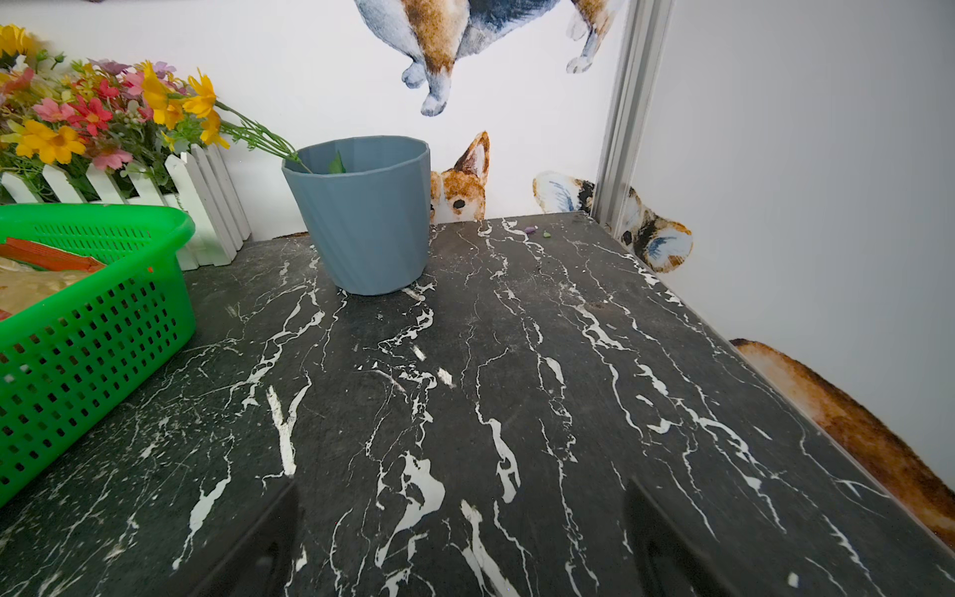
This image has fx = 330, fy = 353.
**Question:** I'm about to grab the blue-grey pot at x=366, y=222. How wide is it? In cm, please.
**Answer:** 11.3 cm.

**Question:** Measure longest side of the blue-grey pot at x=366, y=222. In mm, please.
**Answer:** 169 mm.

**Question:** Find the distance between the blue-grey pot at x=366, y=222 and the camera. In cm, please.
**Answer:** 28.9 cm.

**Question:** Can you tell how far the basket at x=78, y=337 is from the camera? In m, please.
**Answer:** 0.214 m.

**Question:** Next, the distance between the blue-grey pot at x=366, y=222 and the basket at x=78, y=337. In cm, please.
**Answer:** 19.9 cm.

